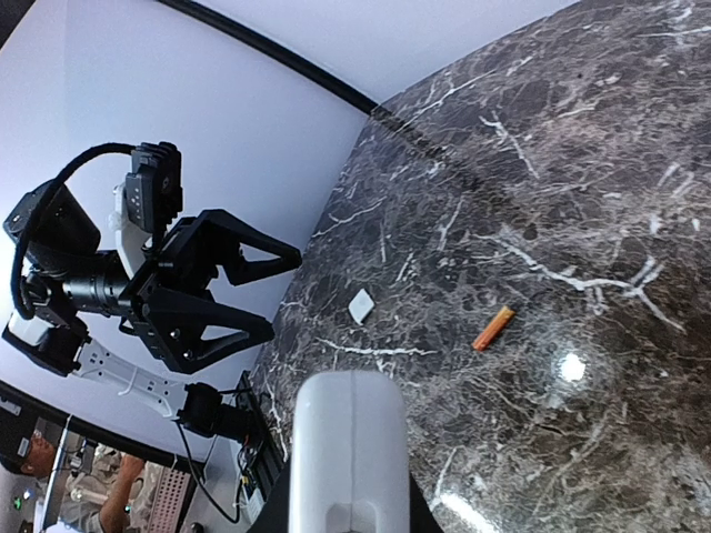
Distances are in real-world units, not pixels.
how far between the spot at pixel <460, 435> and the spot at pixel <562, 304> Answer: About 12.8 cm.
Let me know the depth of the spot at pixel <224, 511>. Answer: About 59.6 cm.
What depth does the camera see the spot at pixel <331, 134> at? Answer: About 89.0 cm.
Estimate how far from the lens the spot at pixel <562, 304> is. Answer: About 24.3 cm.
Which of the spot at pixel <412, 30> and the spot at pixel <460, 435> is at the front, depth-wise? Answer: The spot at pixel <460, 435>.
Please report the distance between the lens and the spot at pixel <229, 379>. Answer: About 85.3 cm.
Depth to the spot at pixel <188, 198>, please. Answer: About 77.3 cm.
